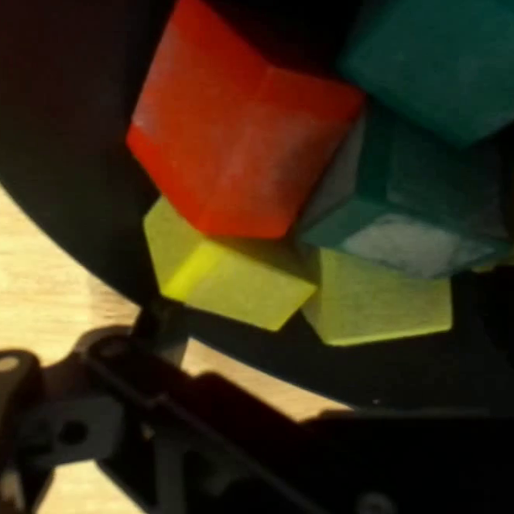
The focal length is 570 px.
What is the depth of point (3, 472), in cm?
8.1
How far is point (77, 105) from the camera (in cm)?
13.2
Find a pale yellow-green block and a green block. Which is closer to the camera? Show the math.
Pale yellow-green block: pixel (238, 279), depth ≈ 12.9 cm
Green block: pixel (409, 209), depth ≈ 10.7 cm
Comparison: 10.7 < 12.9
Answer: green block
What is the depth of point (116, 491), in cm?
23.0
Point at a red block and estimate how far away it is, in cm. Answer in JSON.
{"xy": [245, 147], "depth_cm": 11.1}
